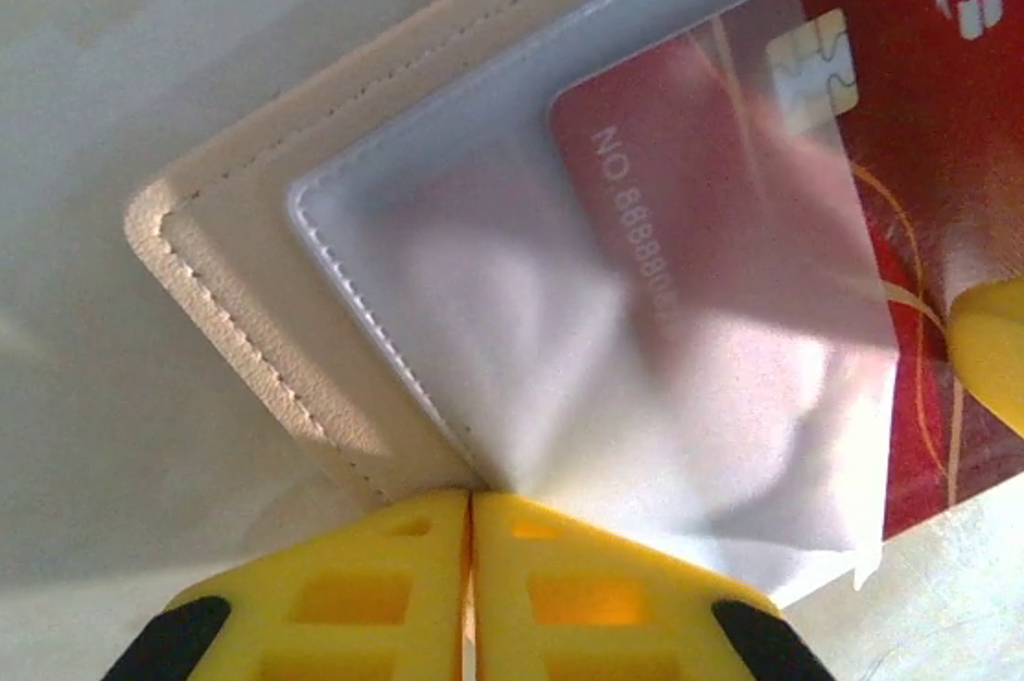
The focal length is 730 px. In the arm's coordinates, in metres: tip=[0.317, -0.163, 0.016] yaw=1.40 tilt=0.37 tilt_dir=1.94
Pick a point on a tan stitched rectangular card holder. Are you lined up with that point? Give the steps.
Tan stitched rectangular card holder: at (220, 256)
Going straight down, the gripper lands at: (463, 515)
Offset right in the picture ≈ -0.028 m
Offset up in the picture ≈ 0.038 m
Picture right, in the arm's axes = (cos(yaw), sin(yaw)) = (cos(1.40), sin(1.40)) = (0.170, 0.985)
Picture up, in the arm's axes = (-sin(yaw), cos(yaw)) = (-0.985, 0.170)
Move = offset right * picture right + offset up * picture up = -0.028 * (0.170, 0.985) + 0.038 * (-0.985, 0.170) = (-0.042, -0.021) m
Goal = tip + move = (0.317, -0.163) + (-0.042, -0.021) = (0.275, -0.184) m
Length of the move = sqrt((-0.042)^2 + (-0.021)^2) = 0.047 m
Lined up (within 0.02 m)? 0.047 >= 0.02, so no
